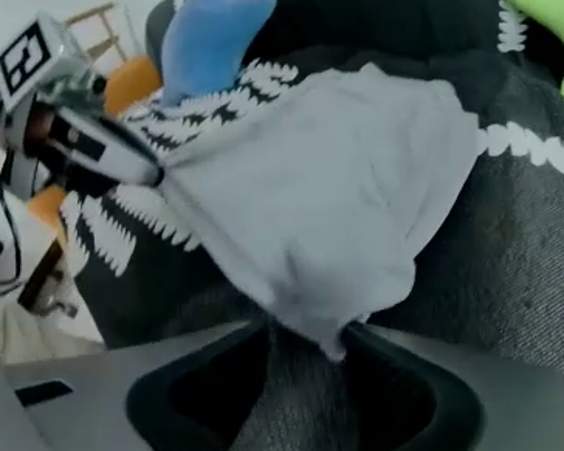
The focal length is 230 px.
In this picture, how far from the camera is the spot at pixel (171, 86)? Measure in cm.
44.3 cm, roughly.
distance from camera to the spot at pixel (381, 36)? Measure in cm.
Roughly 31.3 cm.
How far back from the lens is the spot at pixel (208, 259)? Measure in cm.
Estimated at 18.6 cm.
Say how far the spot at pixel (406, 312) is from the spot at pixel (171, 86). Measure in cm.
Roughly 57.7 cm.
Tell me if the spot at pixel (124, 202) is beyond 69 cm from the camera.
No.
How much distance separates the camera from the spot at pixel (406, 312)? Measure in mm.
I'd say 119 mm.
